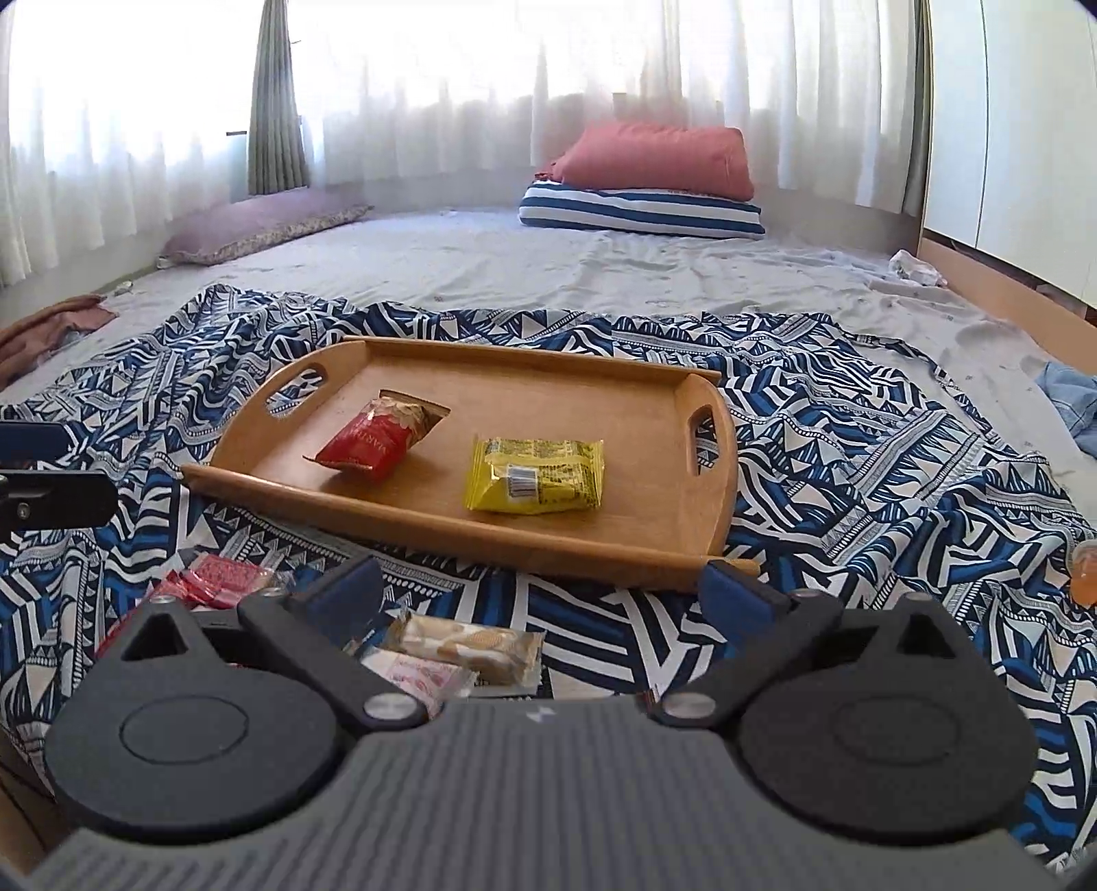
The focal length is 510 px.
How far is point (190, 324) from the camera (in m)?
0.655
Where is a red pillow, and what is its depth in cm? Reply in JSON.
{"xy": [611, 155], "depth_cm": 119.9}
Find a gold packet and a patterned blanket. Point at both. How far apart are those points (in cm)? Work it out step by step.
Gold packet: at (515, 474), depth: about 30.3 cm
Patterned blanket: at (870, 496), depth: about 31.4 cm
Gap across the image: about 25.4 cm
Depth gap = 31.4 - 30.3 = 1.1 cm
Distance = sqrt(gap across the image^2 + depth gap^2) = sqrt(25.4^2 + 1.1^2) = 25.4 cm
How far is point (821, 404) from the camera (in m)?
0.423
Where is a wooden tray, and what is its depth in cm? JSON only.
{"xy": [660, 521], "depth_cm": 29.7}
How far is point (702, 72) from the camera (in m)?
1.257
